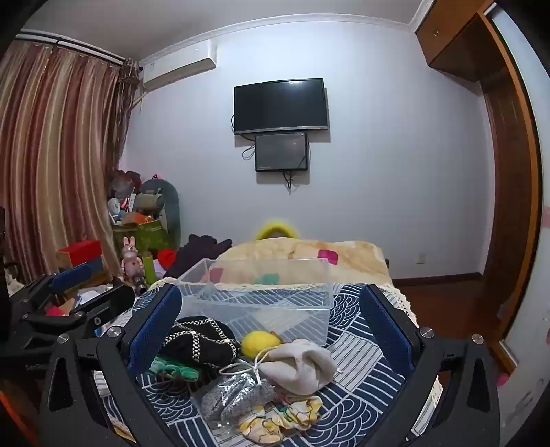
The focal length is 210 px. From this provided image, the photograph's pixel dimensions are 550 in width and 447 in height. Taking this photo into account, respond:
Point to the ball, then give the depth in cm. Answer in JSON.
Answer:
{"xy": [261, 344], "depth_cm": 22.4}

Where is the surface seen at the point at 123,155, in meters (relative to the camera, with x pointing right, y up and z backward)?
(-1.577, 0.796, -1.818)

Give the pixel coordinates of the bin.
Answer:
(261, 303)

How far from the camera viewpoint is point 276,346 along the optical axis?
8.92 inches

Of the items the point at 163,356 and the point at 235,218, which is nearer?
the point at 163,356

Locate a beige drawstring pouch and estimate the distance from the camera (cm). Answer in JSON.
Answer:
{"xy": [303, 364], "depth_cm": 16.2}

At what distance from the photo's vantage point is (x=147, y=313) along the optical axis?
0.256 ft

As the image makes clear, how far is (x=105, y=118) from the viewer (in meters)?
1.417

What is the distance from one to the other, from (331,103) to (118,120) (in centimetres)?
205.0

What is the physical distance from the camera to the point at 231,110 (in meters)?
1.558

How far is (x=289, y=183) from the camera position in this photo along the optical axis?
1.596 metres

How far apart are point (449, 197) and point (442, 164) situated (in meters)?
0.282

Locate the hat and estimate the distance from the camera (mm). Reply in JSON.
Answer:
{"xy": [203, 340], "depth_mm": 201}

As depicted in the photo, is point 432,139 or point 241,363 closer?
point 241,363

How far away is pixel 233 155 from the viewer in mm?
1637

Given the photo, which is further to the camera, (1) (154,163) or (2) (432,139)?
(1) (154,163)

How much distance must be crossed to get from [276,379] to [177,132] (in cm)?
202.2

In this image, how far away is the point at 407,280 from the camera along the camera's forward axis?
1.539 metres

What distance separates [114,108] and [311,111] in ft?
6.325

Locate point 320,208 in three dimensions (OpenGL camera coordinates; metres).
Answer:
(0.394, 0.155, -1.587)

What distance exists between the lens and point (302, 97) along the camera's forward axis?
1.367 meters
